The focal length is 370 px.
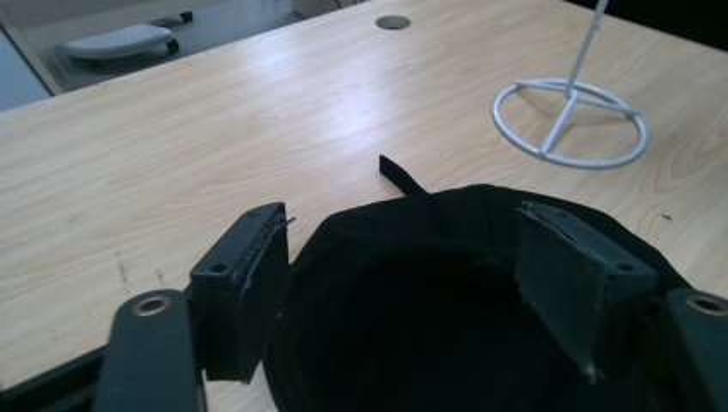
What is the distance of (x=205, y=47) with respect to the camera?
166.0cm

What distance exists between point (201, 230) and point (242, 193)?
0.044 metres

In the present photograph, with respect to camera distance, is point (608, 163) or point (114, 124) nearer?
point (608, 163)

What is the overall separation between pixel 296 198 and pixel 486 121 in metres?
0.197

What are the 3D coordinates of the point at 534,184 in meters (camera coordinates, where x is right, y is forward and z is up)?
(0.137, 0.298, 0.017)

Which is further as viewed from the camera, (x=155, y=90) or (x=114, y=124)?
(x=155, y=90)

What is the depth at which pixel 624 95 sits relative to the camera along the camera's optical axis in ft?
1.251

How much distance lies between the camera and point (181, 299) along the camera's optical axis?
0.066 metres

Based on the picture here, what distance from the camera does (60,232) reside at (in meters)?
0.274

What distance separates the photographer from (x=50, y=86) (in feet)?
3.717

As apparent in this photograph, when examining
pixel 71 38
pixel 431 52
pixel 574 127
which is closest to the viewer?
pixel 574 127

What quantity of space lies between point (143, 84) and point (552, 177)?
16.87 inches

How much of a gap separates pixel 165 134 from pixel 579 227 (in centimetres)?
36.4

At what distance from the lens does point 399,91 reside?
392 mm

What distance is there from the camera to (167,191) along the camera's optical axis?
300 millimetres

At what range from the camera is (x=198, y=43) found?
1684 millimetres

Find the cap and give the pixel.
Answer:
(447,301)

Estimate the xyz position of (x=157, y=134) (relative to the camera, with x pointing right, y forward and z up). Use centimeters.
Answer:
(-19.7, 35.2, 6.8)
